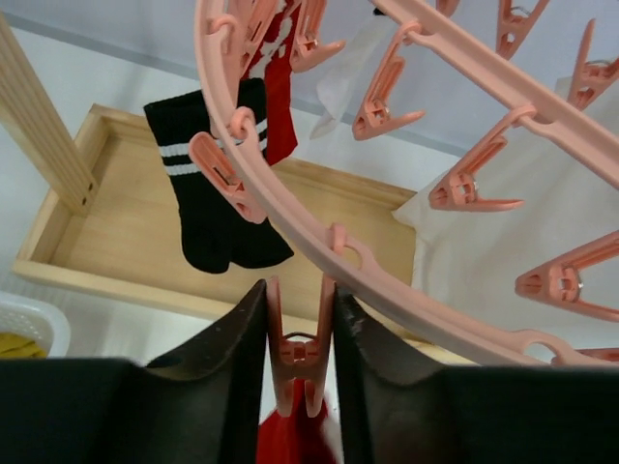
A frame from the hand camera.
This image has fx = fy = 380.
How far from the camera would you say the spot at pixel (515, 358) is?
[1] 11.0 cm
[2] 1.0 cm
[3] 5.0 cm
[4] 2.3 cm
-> 1
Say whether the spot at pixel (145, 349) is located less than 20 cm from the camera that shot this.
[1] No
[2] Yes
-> 1
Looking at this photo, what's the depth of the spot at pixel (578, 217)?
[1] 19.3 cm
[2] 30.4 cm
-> 2
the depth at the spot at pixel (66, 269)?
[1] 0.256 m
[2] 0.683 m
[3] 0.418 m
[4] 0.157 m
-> 3
